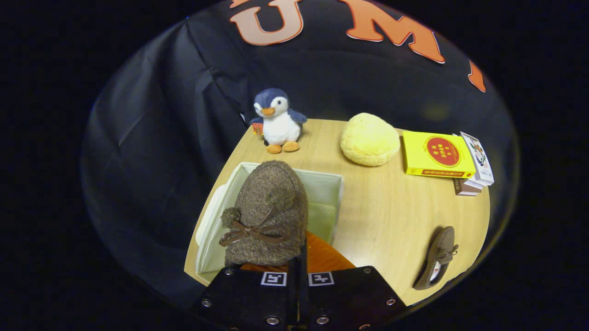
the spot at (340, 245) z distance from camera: 0.31 m
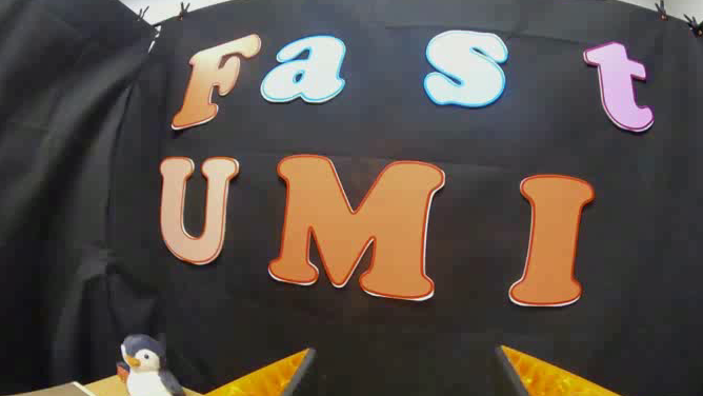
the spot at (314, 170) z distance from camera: 0.78 m
